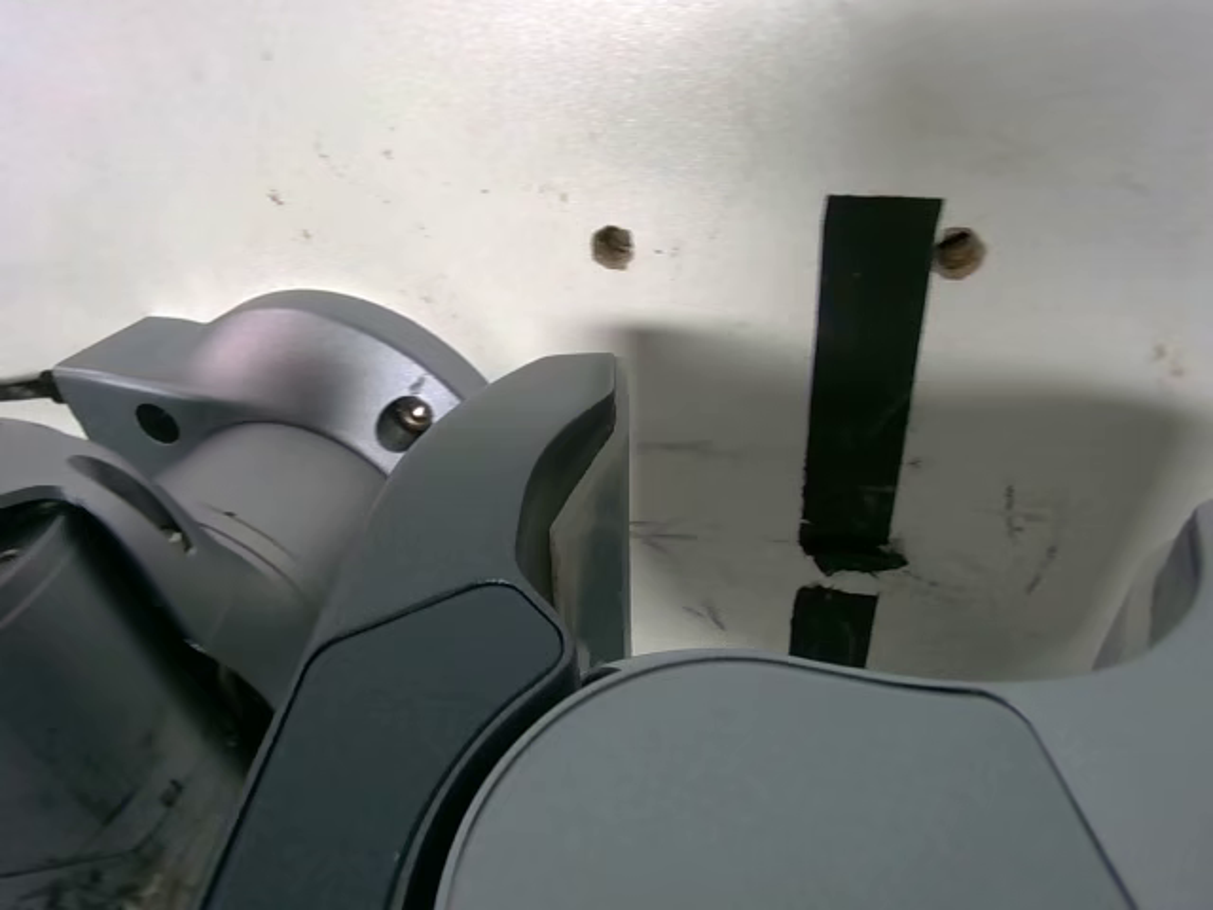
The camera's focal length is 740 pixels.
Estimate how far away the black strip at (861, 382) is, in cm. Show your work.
Physical size ≈ 1.9 cm
Edges: (811, 379), (913, 386)
Apparent size = √((913 - 811)² + (386 - 379)²) = 102 px
Depth = focal length · physical size / apparent size = 740 · 1.9 / 102 = 13.8 cm
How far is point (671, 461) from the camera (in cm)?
16.8
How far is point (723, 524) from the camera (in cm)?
17.5
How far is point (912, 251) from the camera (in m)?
0.13
